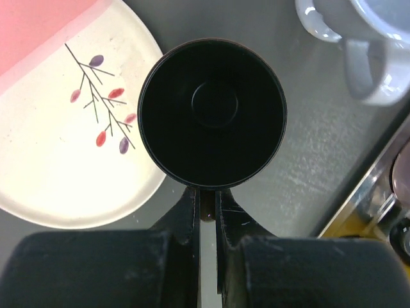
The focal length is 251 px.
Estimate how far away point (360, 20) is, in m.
0.101
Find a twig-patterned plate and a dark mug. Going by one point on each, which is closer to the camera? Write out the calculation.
Twig-patterned plate: pixel (57, 154), depth ≈ 21.4 cm
Dark mug: pixel (211, 115), depth ≈ 16.2 cm
Comparison: 16.2 < 21.4
Closer to the camera: dark mug
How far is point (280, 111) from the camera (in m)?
0.111
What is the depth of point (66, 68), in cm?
19.1
